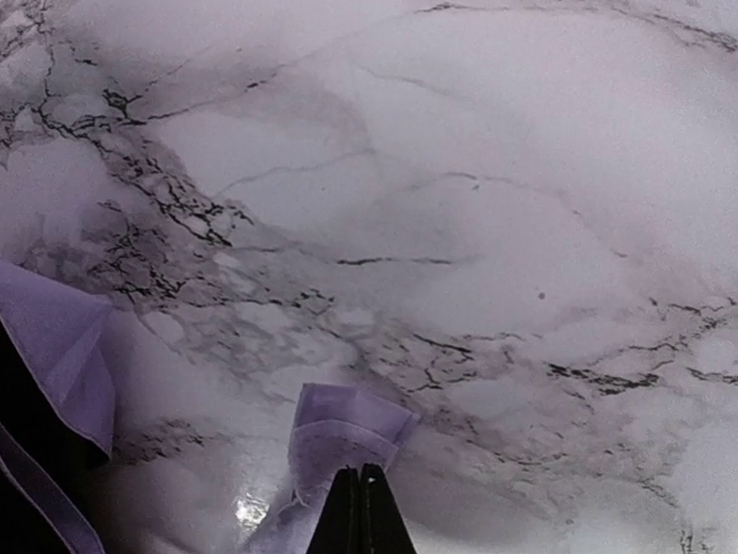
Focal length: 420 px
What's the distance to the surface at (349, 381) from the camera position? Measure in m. ~0.098 metres.
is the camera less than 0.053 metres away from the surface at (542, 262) No.
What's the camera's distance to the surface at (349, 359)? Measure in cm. ~9.8 centimetres.
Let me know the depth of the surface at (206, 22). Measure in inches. ~4.1 inches.
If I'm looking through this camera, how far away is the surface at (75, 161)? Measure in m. ~0.110 metres.
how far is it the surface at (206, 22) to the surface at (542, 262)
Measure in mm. ~113 millimetres.
